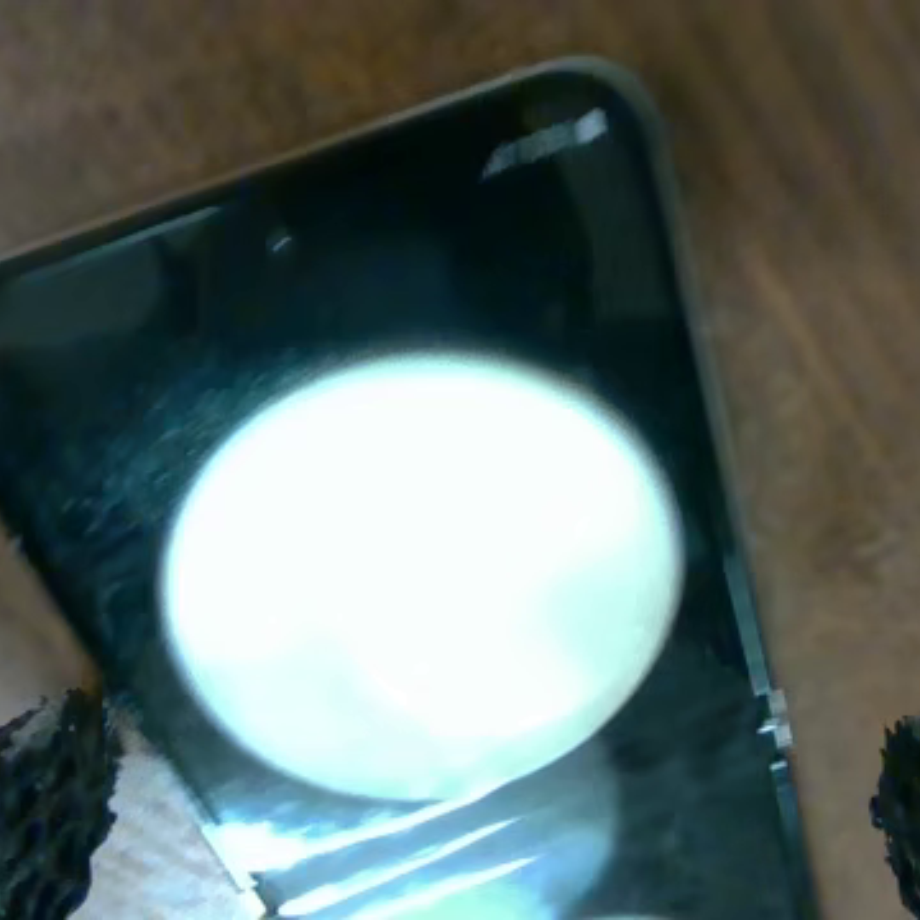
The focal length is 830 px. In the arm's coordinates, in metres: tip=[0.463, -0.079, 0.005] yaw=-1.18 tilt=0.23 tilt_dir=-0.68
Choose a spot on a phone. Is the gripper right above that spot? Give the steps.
Phone: at (463, 231)
Going straight down, the gripper lands at: (485, 692)
Offset right in the picture ≈ -0.001 m
Offset up in the picture ≈ 0.058 m
Picture right, in the arm's axes = (cos(yaw), sin(yaw)) = (cos(-1.18), sin(-1.18)) = (0.381, -0.925)
Picture up, in the arm's axes = (-sin(yaw), cos(yaw)) = (0.925, 0.381)
Move = offset right · picture right + offset up · picture up = -0.001 · (0.381, -0.925) + 0.058 · (0.925, 0.381) = (0.053, 0.023) m
Goal = tip + move = (0.463, -0.079) + (0.053, 0.023) = (0.516, -0.056) m
Distance to move = √(0.053² + 0.023²) = 0.058 m
Lined up (within 0.02 m)? 0.058 ≥ 0.02, so no
